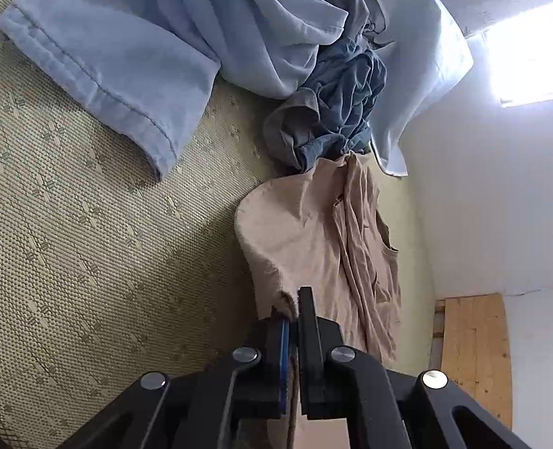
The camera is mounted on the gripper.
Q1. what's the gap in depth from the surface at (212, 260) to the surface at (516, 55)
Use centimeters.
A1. 60.3

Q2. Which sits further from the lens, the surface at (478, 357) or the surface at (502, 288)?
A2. surface at (502, 288)

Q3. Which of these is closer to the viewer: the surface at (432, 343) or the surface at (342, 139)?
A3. surface at (342, 139)

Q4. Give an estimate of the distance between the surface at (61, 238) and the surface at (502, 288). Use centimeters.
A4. 202.4

